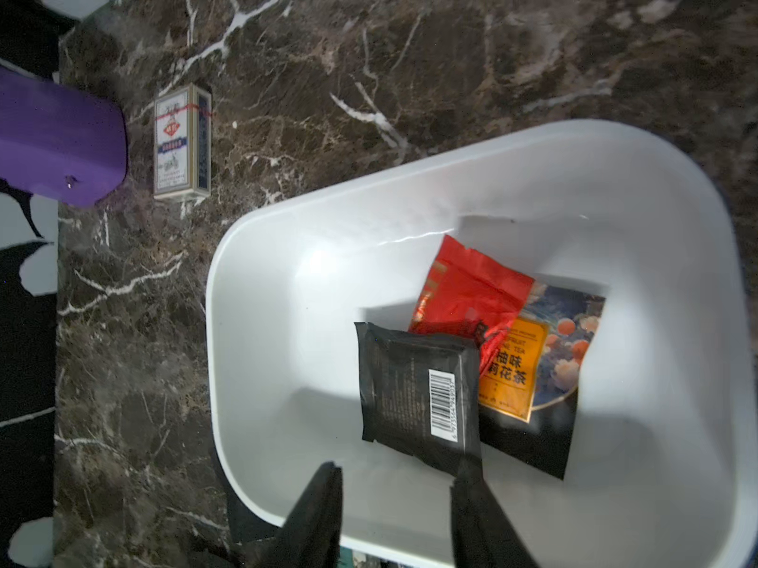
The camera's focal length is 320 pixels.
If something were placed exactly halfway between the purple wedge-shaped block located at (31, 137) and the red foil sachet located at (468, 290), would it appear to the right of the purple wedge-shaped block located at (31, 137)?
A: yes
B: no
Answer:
A
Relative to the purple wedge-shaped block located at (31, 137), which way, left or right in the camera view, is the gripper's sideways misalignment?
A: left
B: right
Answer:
B
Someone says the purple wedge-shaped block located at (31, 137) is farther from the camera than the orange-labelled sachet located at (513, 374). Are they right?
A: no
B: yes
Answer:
B
